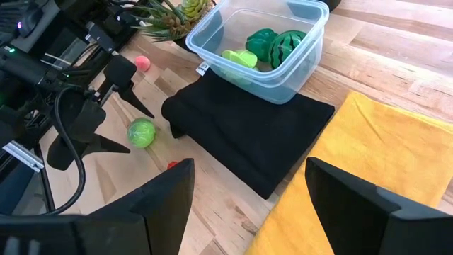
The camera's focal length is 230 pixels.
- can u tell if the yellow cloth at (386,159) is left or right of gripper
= right
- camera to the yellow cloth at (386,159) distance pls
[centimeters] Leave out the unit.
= 23.7
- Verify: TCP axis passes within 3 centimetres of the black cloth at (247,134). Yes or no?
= no
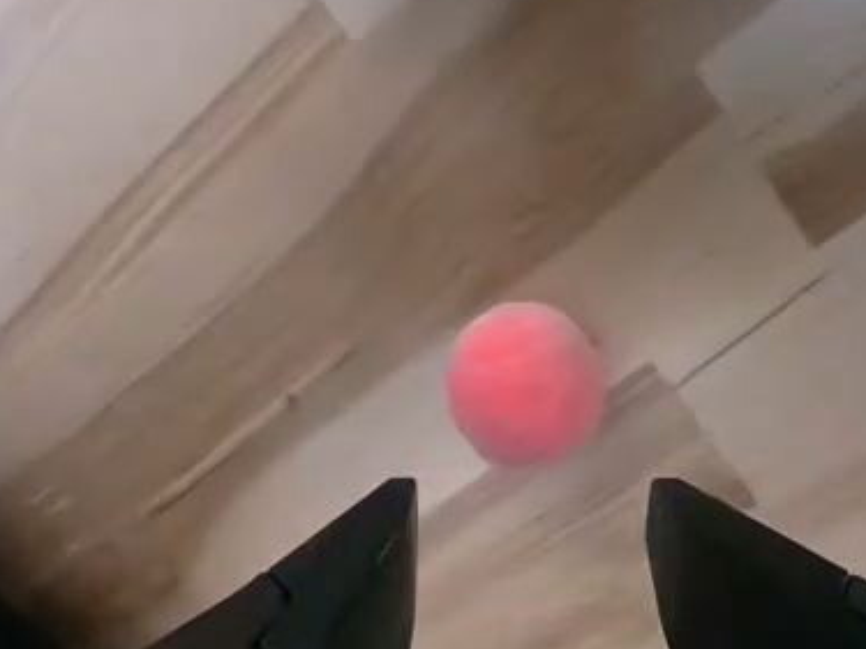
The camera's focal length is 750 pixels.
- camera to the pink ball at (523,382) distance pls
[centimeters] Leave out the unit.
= 16.4
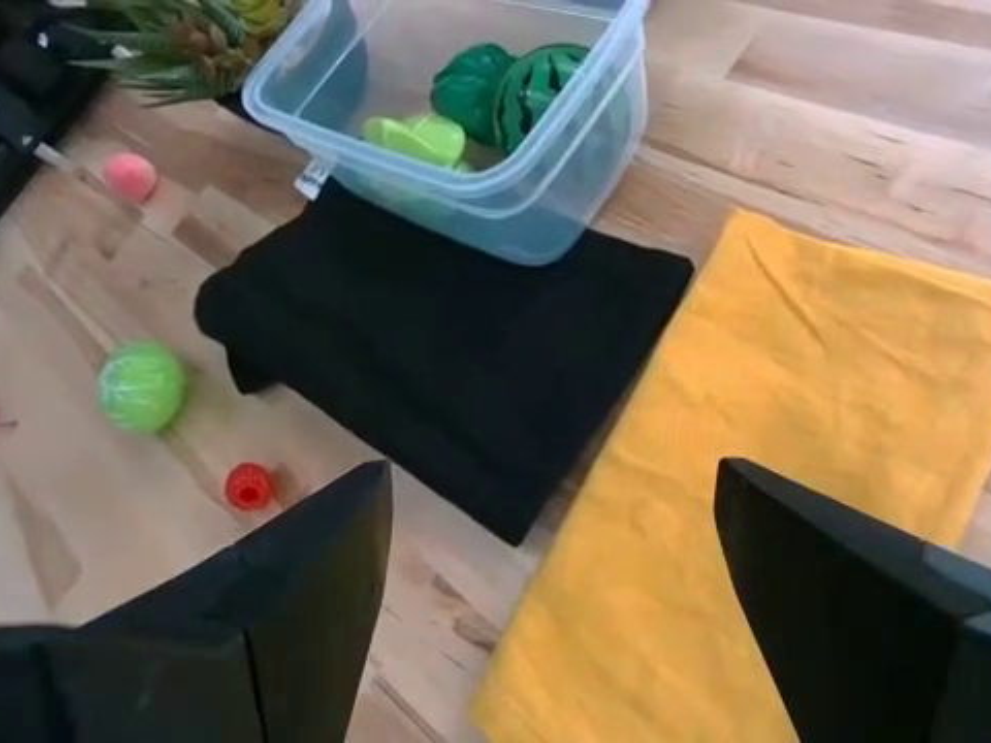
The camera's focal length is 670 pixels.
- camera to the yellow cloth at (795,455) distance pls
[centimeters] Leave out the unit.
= 24.7
